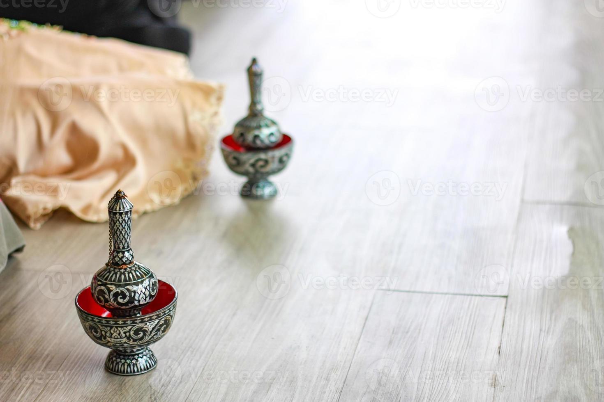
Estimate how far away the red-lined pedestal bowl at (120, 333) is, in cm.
131.9
